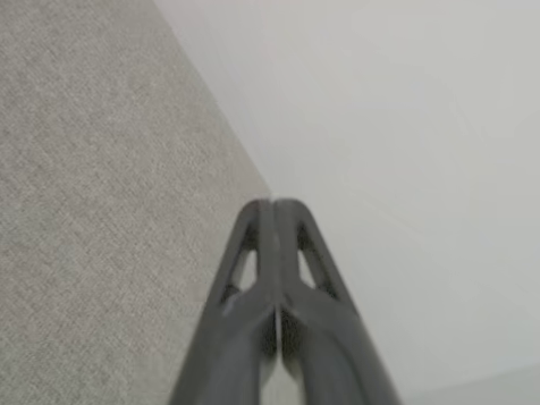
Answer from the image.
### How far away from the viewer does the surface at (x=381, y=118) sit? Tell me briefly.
62.7 centimeters.

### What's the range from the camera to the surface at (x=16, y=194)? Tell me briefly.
Its depth is about 21.0 centimeters.

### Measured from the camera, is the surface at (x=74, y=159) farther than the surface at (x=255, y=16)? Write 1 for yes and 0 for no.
0

